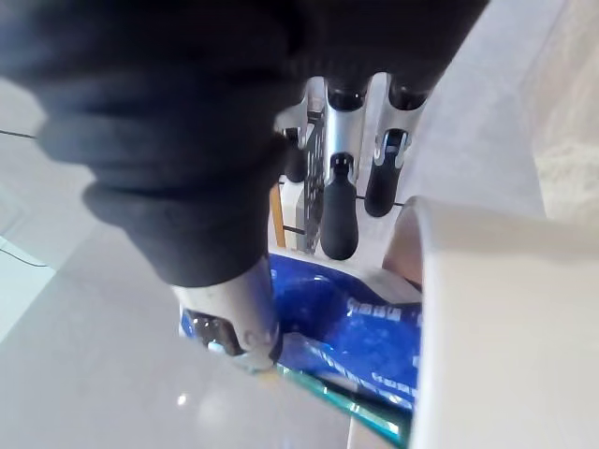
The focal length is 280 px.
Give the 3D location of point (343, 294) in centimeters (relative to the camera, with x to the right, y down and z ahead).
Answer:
(2.1, 2.3, 11.1)

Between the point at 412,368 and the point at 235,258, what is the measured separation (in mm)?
67

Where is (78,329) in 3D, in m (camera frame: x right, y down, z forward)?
(-0.590, 0.264, 0.780)

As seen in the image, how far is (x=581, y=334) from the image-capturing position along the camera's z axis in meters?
0.063

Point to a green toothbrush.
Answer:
(346, 406)

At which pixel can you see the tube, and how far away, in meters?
(356, 328), 0.103 meters

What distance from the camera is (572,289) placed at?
0.069 meters

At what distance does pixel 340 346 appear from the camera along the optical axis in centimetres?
10.1

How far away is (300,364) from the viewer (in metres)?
0.108

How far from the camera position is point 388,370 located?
0.301ft

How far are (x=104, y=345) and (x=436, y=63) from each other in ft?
3.047

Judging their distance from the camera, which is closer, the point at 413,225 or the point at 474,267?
the point at 474,267

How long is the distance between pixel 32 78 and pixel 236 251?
4.7cm

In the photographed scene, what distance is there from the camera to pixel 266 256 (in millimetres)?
80

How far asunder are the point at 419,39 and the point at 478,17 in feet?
0.062

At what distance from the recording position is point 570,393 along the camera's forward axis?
61 millimetres

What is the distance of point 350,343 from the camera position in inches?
3.97

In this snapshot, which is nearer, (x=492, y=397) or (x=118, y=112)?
(x=118, y=112)

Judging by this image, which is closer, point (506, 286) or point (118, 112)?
point (118, 112)
